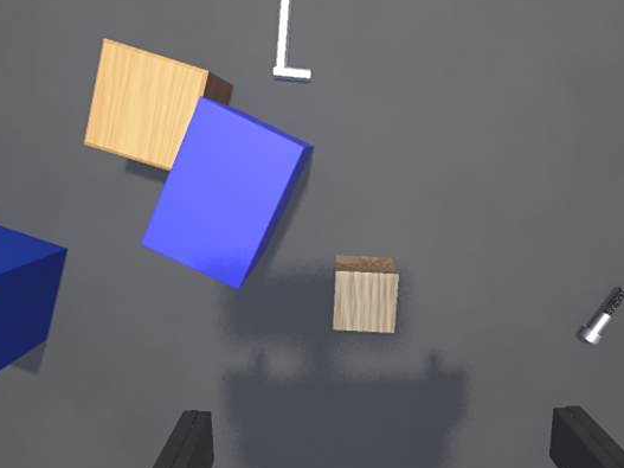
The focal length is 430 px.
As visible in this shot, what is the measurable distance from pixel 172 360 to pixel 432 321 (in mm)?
122

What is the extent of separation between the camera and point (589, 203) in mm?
177

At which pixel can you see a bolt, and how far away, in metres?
[603,318], 0.180 metres

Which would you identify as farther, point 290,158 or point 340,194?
point 340,194

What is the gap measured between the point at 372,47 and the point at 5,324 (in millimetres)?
180

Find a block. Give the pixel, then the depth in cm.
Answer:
(365, 294), 16.6 cm

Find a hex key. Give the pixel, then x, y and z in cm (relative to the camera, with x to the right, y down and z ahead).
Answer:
(284, 37), at (-1.1, -7.7, 16.7)

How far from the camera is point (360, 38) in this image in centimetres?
16.9

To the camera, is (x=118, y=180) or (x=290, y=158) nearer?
(x=290, y=158)

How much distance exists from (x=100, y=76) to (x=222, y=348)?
124 millimetres

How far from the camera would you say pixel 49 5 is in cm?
17.5

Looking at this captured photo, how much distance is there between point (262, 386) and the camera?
204 mm

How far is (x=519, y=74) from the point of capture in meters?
0.168

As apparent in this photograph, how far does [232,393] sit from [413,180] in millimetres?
130

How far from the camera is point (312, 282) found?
0.191 metres

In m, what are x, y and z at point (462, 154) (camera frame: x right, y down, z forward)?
(0.063, -0.033, 0.176)

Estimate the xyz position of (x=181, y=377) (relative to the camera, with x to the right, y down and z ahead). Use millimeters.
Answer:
(-61, 68, 205)

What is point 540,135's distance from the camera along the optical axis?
0.565ft

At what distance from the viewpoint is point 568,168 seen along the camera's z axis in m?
0.174
